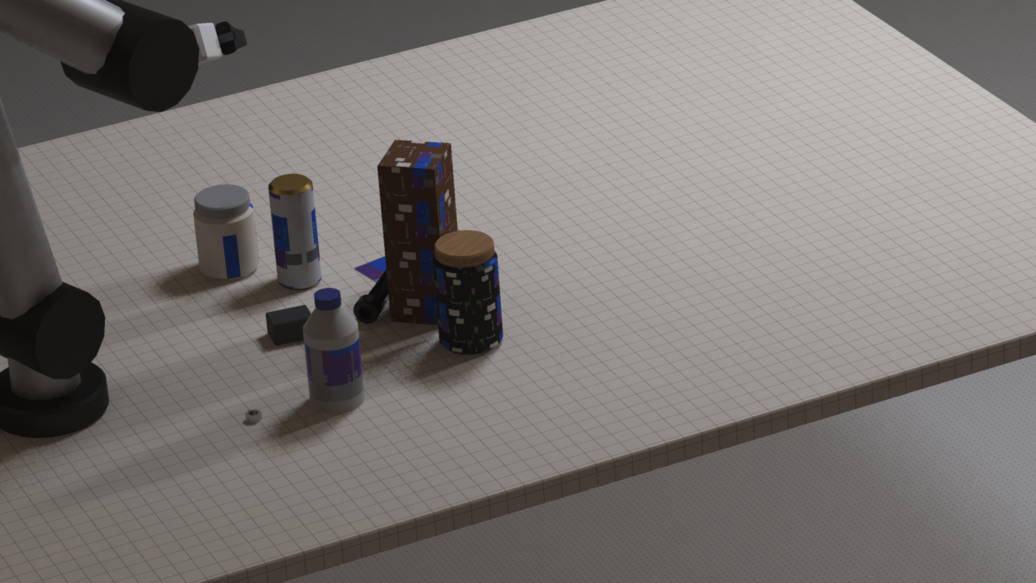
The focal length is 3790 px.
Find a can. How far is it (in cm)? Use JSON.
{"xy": [294, 231], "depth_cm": 450.2}
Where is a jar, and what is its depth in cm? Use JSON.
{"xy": [225, 232], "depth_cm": 454.0}
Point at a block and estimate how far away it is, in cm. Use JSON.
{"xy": [287, 324], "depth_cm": 441.5}
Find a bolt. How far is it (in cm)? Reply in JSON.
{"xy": [371, 302], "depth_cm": 444.4}
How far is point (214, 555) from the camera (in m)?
4.020
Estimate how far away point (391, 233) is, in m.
4.400
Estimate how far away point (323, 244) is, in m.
4.647
